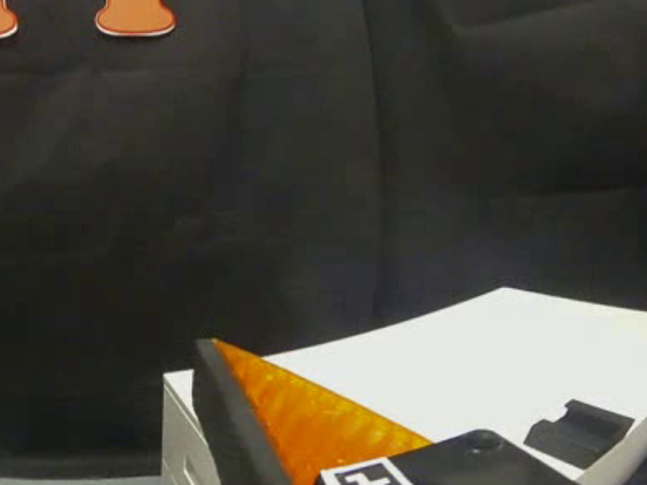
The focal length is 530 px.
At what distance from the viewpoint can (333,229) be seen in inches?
51.85

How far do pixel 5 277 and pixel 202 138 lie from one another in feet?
1.85

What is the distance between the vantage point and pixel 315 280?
4.413 ft

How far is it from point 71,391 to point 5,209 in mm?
572

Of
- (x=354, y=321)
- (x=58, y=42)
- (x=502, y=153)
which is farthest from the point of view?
(x=354, y=321)

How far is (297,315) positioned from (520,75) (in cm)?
82.6

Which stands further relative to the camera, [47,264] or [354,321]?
[354,321]

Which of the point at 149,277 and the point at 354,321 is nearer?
the point at 149,277

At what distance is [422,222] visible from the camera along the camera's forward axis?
4.269ft

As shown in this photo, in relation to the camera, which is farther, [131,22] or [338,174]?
[338,174]

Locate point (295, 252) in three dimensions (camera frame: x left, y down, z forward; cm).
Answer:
(6.8, 2.6, 129.8)

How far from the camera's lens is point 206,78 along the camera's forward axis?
3.536 ft

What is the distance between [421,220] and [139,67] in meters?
0.78

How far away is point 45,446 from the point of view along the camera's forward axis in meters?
1.23

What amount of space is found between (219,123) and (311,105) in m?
0.23

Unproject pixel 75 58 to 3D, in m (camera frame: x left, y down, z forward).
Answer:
(0.493, -0.430, 0.936)

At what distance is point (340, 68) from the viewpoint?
120.7 centimetres

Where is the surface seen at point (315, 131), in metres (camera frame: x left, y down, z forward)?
(0.015, -0.288, 1.222)

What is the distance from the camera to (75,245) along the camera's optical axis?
1.06 m

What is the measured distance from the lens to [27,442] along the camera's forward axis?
1210 millimetres

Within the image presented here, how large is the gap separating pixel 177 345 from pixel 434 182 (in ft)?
2.44

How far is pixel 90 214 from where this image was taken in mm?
1055

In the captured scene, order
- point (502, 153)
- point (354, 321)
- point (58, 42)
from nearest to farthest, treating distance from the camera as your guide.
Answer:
point (58, 42)
point (502, 153)
point (354, 321)
